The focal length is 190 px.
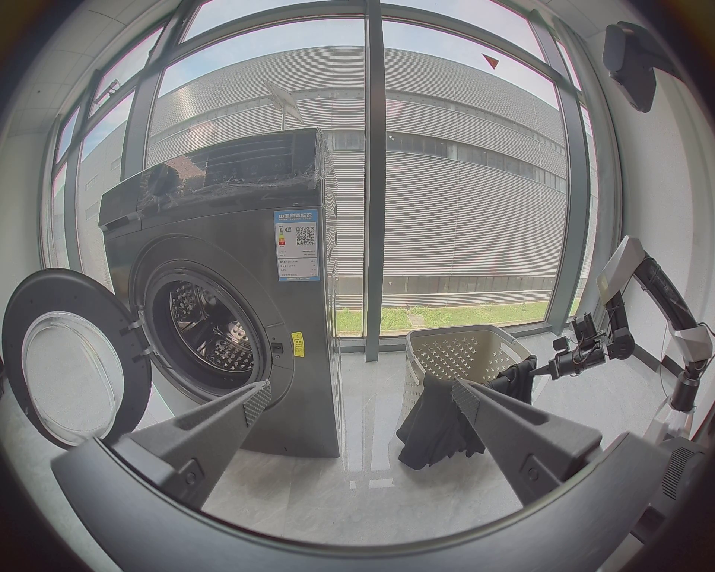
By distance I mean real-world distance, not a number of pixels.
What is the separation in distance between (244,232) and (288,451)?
634 mm

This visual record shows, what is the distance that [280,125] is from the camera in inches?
28.63

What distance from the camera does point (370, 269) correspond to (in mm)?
839

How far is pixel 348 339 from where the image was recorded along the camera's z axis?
3.646ft

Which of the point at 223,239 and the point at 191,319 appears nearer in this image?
the point at 223,239

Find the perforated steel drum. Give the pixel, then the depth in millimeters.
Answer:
[206, 335], 547 millimeters

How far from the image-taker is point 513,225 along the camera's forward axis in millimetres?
939

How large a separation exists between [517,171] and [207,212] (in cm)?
141.9

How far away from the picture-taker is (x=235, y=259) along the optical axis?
290 millimetres

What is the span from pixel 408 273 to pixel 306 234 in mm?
806

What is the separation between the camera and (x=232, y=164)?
0.237 m

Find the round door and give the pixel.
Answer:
(66,358)

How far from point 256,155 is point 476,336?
83.2 centimetres

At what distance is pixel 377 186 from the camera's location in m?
0.732

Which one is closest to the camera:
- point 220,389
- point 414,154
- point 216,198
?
point 216,198

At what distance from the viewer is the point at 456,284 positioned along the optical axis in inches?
41.15

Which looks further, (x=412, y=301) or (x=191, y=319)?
(x=412, y=301)

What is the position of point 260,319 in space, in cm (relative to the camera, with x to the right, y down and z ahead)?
(-17.7, 6.1, 33.4)

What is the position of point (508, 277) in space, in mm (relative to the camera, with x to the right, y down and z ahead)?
(969, -59, 1049)
